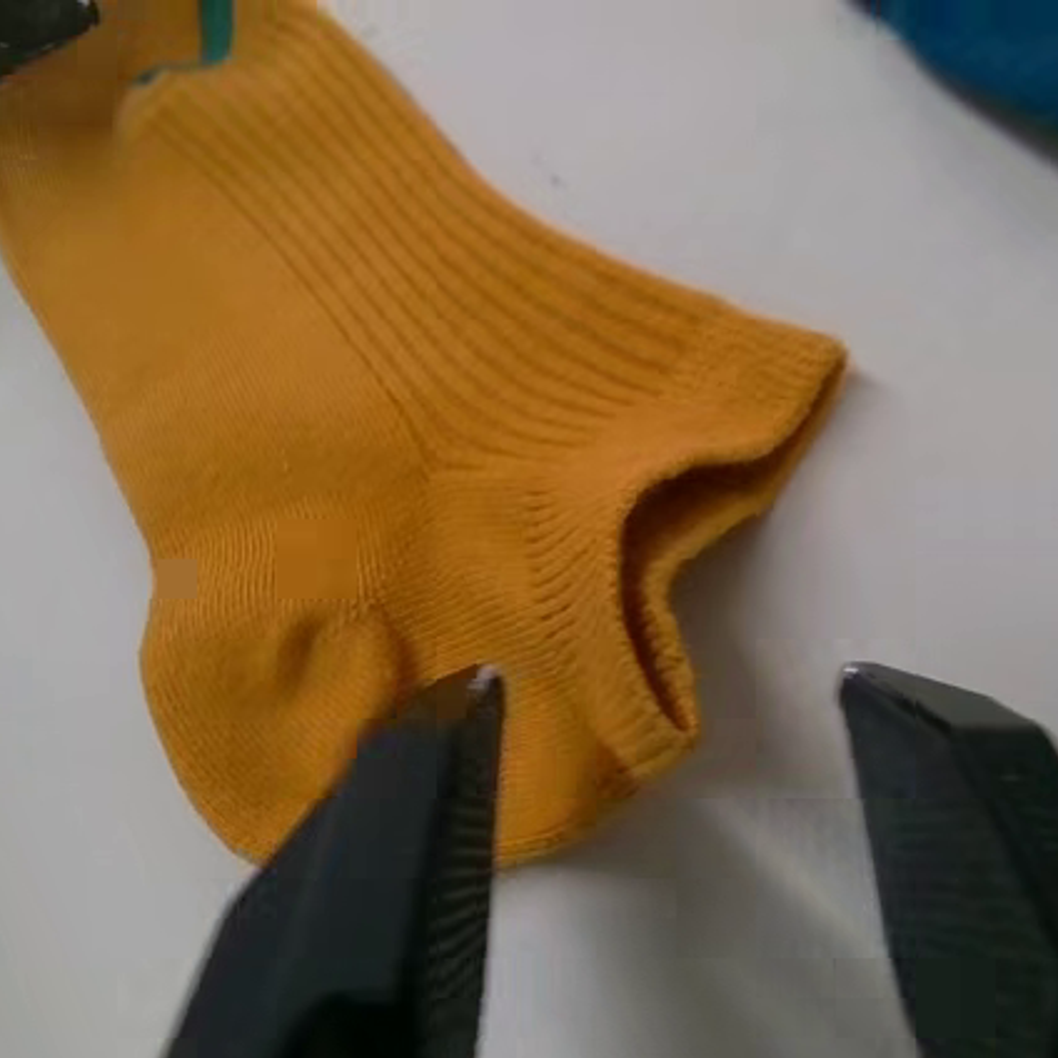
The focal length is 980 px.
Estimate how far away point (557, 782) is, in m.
0.110
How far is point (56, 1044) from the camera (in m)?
0.129
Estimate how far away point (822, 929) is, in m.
0.100
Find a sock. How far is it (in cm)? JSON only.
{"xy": [422, 437], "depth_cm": 13.8}
